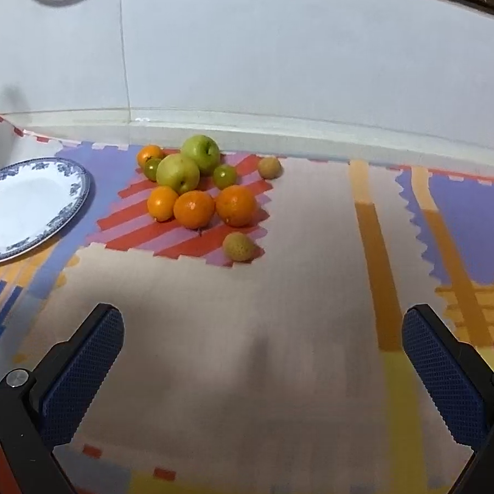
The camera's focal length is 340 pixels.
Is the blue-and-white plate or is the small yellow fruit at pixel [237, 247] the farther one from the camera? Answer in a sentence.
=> That's the blue-and-white plate.
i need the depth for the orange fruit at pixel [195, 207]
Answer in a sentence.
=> Its depth is about 322 millimeters.
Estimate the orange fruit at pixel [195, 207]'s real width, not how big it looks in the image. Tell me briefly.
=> Close to 41 millimeters.
